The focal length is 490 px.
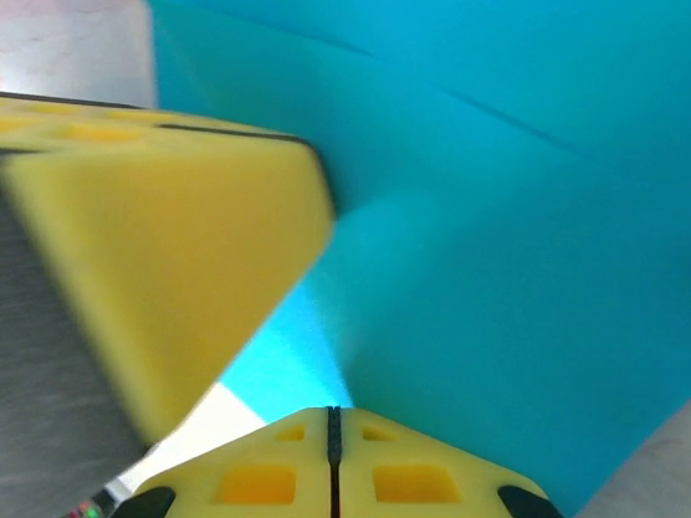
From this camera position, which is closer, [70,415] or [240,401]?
[70,415]

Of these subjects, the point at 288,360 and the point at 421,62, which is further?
the point at 288,360

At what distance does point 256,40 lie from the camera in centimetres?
7.2

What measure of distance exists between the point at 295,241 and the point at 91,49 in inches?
2.91

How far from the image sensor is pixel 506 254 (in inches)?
2.44

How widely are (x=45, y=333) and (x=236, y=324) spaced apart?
0.021 metres

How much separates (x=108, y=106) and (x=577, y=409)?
0.088m

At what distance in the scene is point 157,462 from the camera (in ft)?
0.706

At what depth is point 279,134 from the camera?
73 millimetres

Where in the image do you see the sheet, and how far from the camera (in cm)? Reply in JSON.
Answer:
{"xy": [532, 199], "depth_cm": 5.7}

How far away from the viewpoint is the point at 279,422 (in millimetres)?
82

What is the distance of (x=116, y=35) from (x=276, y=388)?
8.3 centimetres

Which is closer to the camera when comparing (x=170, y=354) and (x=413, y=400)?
(x=170, y=354)

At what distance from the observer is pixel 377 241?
0.074m

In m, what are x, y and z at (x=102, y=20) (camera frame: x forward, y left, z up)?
(0.095, 0.049, 0.048)

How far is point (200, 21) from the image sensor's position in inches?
3.07

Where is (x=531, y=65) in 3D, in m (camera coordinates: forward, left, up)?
(0.051, -0.019, 0.020)

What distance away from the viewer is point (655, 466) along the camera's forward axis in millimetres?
63
